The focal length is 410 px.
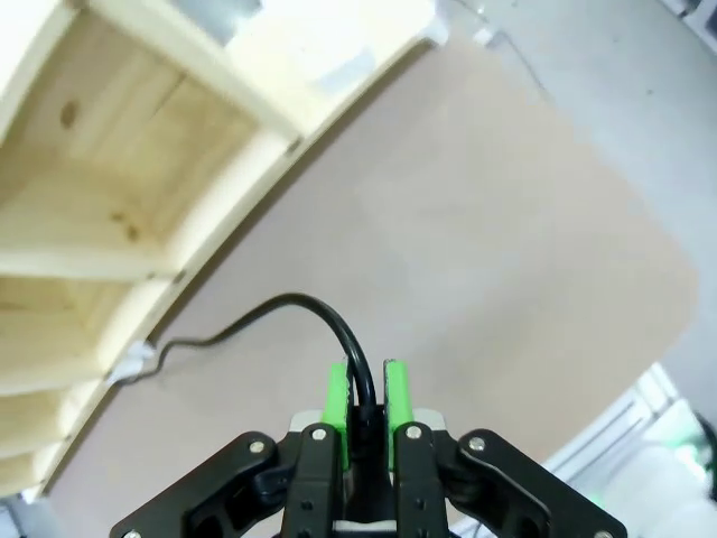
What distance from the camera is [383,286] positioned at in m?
0.423

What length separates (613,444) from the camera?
1.114 ft

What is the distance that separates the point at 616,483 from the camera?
33.3 centimetres

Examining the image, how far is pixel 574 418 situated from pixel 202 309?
449mm

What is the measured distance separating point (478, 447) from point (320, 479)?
41mm

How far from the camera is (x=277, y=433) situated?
1.478 ft

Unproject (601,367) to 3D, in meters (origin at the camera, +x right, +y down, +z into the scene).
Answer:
(0.243, 0.089, 0.351)

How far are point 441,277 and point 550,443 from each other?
20.9 cm

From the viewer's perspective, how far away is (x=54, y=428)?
0.481 meters

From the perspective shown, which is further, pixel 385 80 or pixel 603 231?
pixel 385 80

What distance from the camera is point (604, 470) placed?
33.9cm

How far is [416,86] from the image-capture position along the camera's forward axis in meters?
0.422

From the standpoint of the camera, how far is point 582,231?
365mm

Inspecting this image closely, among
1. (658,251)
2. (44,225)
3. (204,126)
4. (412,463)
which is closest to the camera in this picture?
(412,463)

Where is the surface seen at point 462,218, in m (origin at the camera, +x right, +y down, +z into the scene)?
(0.105, -0.062, 0.402)

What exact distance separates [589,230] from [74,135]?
56.6 cm

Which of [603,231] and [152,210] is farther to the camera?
[152,210]

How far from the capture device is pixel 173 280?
0.424m

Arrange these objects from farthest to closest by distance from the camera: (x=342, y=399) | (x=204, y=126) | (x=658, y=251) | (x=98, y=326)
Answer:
(x=98, y=326), (x=204, y=126), (x=658, y=251), (x=342, y=399)

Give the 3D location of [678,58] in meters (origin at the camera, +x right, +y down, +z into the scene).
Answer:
(0.907, -0.624, 0.764)

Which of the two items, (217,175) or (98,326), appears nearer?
(217,175)

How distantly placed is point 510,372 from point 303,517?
0.348 meters

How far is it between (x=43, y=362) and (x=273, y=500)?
1.468 ft
